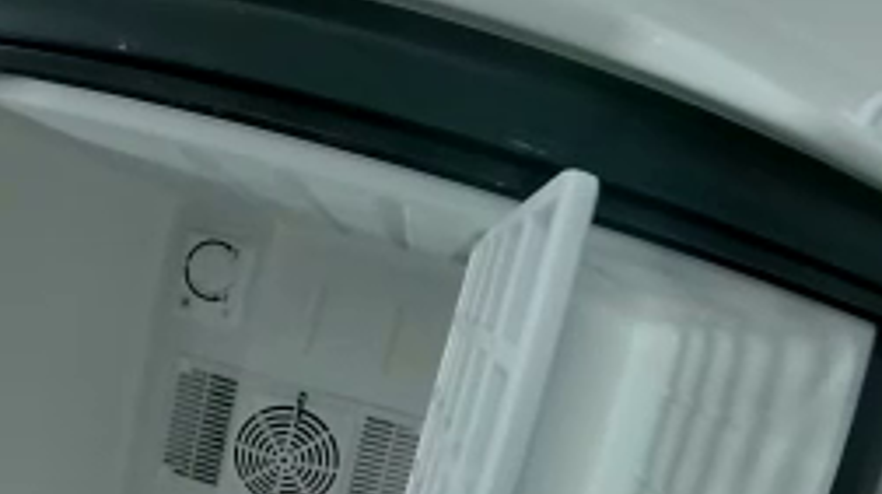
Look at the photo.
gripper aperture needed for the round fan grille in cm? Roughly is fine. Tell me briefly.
8 cm wide.
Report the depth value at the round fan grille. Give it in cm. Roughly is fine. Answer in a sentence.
The depth is 40 cm.
